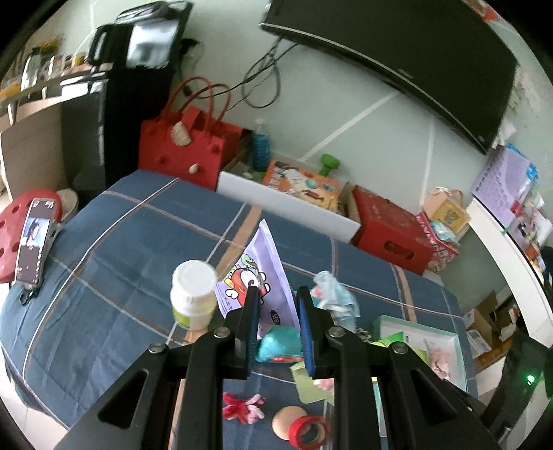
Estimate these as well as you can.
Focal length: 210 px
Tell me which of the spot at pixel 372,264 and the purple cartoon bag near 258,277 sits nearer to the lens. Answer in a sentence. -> The purple cartoon bag near 258,277 is closer.
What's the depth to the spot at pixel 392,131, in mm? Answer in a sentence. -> Its depth is about 630 mm.
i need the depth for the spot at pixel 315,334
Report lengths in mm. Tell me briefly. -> Looks like 75 mm.
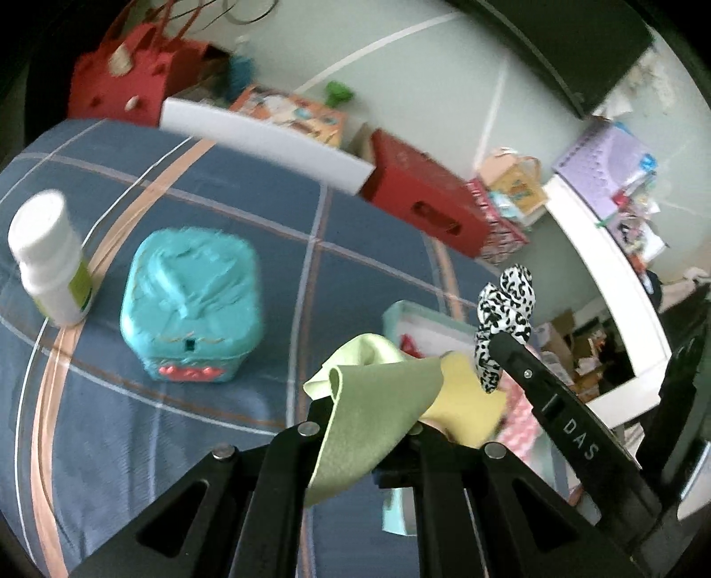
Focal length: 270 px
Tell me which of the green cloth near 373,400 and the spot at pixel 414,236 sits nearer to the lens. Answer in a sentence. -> The green cloth near 373,400 is closer.
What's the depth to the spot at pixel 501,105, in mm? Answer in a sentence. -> Its depth is about 529 mm.
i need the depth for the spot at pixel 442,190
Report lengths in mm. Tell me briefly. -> Looks like 552 mm.
